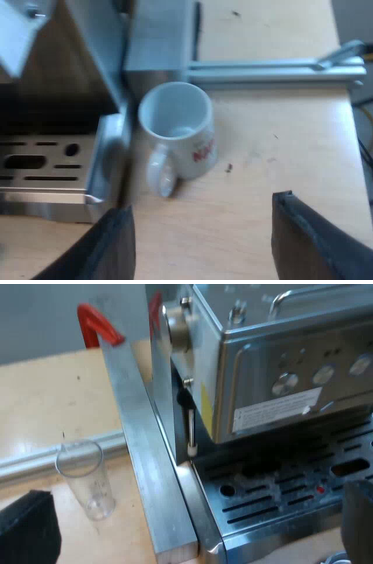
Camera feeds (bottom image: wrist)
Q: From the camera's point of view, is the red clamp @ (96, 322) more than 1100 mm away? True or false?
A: false
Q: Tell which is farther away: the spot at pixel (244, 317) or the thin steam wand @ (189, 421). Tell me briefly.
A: The thin steam wand @ (189, 421).
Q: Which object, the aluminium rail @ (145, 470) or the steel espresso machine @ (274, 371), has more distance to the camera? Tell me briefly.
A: The aluminium rail, by depth.
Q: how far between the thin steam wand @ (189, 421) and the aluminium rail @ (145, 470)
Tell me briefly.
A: It comes to 109 mm.
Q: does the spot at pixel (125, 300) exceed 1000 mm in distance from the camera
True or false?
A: false
